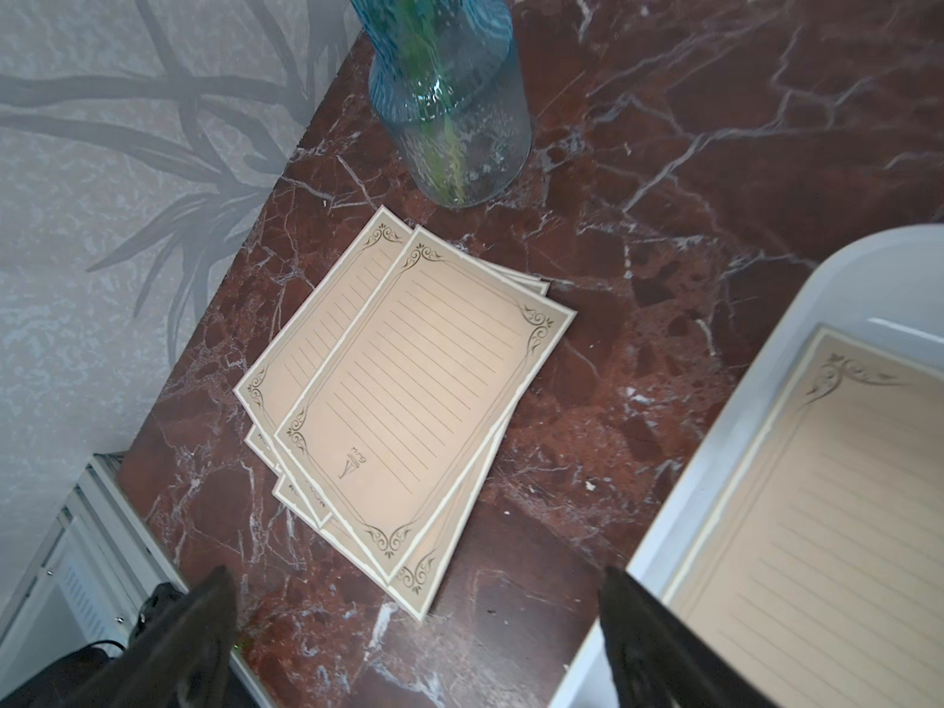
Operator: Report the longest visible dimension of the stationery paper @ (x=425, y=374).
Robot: About 25cm.
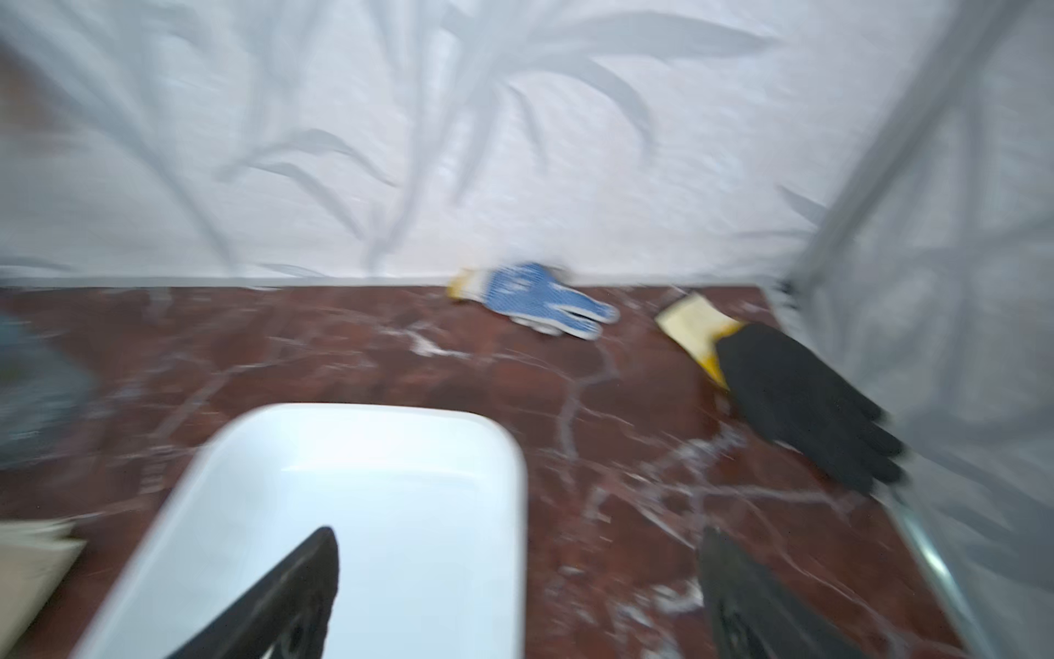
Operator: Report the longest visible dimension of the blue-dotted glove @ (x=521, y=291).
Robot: About 19cm.
